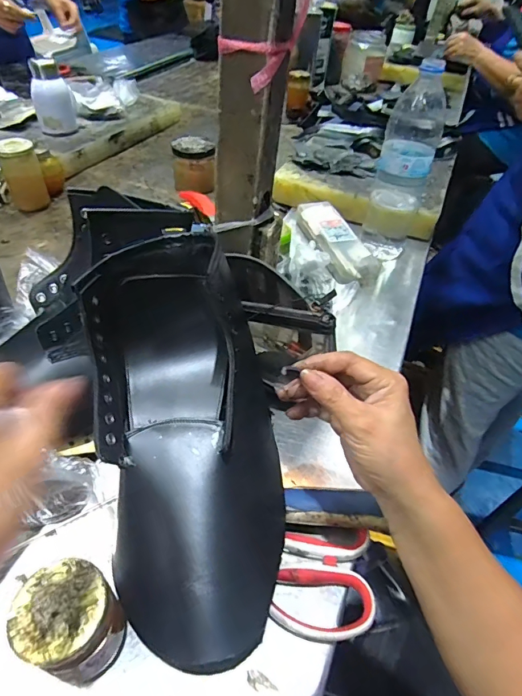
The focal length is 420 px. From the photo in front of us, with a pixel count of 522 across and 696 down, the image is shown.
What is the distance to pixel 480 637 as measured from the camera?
275mm

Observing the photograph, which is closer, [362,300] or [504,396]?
[362,300]

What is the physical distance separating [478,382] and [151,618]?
0.701 metres

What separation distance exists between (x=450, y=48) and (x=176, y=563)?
172.8 centimetres

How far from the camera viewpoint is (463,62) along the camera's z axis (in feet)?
4.562

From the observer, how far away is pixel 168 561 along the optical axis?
1.017ft

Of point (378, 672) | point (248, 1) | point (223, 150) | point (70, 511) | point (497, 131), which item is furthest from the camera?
point (497, 131)

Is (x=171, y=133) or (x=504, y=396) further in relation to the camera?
(x=171, y=133)

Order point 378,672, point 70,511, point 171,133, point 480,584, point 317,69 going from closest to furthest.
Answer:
point 480,584 < point 70,511 < point 378,672 < point 171,133 < point 317,69

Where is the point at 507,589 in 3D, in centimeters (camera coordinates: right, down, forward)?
(16.5, 16.2, 28.3)

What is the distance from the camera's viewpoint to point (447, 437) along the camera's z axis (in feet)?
2.892

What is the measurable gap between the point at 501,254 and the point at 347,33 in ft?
3.705

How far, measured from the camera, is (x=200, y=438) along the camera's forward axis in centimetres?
34.0

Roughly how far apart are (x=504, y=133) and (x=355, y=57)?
23.19 inches

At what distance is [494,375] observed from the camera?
76.4 cm

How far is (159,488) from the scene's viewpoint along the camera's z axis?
0.326m

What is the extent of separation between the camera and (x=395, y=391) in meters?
0.287

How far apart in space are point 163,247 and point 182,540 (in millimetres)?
232

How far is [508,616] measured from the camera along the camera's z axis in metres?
0.275

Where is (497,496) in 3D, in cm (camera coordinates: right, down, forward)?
(71.1, 44.7, 127.2)

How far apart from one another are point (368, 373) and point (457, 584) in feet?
0.491

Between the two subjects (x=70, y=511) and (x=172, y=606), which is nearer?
(x=172, y=606)

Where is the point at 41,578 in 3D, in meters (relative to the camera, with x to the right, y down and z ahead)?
(-0.144, 0.151, 0.278)
